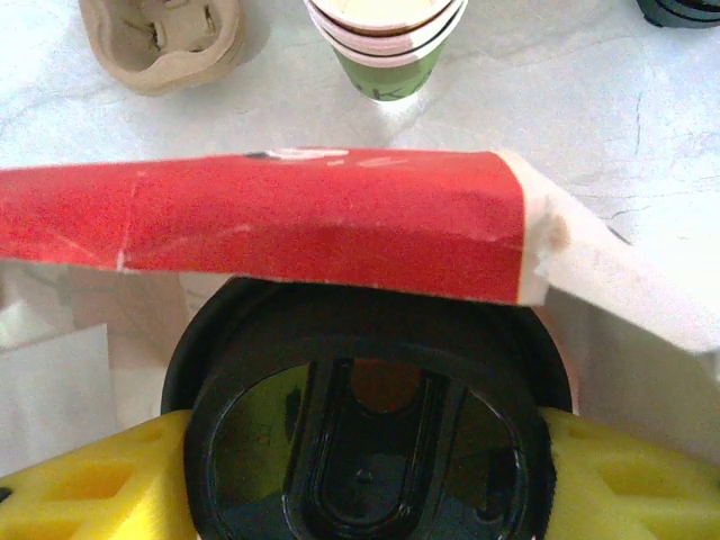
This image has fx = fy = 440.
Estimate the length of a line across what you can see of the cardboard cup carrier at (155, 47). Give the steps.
Real size ≈ 10.3 cm
Endpoints: (91, 47), (242, 47)
Size in pixels = 242 − 91 = 151 px
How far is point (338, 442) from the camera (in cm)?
8.2
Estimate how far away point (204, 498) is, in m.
0.079
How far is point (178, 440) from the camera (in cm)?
7.9
